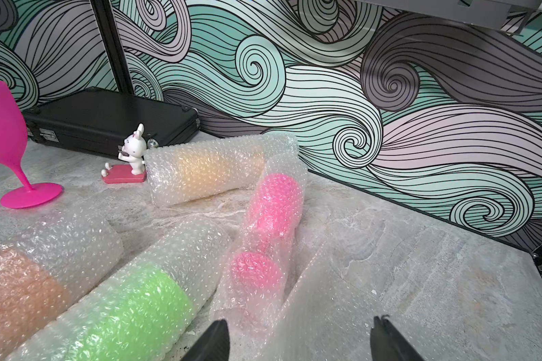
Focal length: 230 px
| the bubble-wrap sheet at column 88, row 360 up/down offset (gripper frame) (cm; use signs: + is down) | 11 |
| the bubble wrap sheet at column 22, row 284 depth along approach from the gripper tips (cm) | 11 |
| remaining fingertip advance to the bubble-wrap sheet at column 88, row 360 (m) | 0.05 |
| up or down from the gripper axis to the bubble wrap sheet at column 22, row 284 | down |
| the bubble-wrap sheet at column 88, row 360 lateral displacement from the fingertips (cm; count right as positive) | -18 |
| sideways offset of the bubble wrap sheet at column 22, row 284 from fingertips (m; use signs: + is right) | -0.28 |
